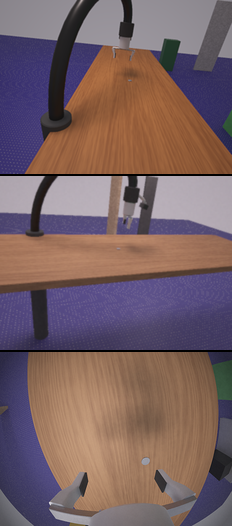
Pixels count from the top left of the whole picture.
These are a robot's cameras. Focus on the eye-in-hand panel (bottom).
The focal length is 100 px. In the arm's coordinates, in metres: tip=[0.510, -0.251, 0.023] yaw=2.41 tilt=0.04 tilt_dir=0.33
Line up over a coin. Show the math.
Coin: pixel (145, 461)
Spot straight below the gripper: (118, 444)
Gap right in the picture ~ 0.060 m
Gap up in the picture ~ -0.040 m
Picture right, in the arm's axes = (cos(yaw), sin(yaw)) = (cos(2.41), sin(2.41)) = (-0.744, 0.668)
Picture up, in the arm's axes = (-sin(yaw), cos(yaw)) = (-0.668, -0.744)
Move = gap right * picture right + gap up * picture up = 0.060 * (-0.744, 0.668) + (-0.040) * (-0.668, -0.744) = (-0.018, 0.070) m
Target = tip + move = (0.510, -0.251) + (-0.018, 0.070) = (0.492, -0.181) m
Length of the move = sqrt((-0.018)**2 + 0.070**2) = 0.072 m
Lined up before moving (within 0.02 m)? 0.072 >= 0.02, so no
